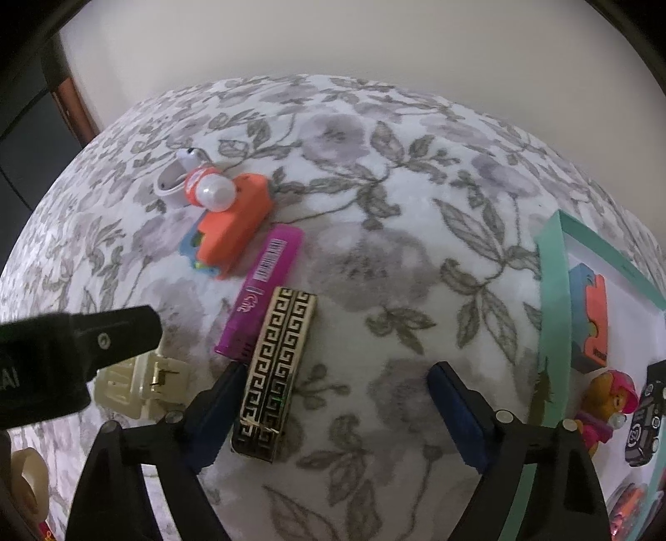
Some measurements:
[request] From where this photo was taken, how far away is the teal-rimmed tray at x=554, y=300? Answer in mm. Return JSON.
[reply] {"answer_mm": 111}
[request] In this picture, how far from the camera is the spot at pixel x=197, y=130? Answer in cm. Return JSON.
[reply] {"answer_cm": 23.2}
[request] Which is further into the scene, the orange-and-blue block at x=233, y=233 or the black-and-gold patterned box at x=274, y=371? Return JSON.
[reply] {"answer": "orange-and-blue block"}
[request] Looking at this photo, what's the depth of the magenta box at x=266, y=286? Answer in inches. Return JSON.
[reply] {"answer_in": 5.0}
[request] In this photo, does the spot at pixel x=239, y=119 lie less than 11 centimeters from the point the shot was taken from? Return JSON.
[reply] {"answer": false}
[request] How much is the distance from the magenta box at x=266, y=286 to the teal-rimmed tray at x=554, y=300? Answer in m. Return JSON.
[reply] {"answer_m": 0.165}
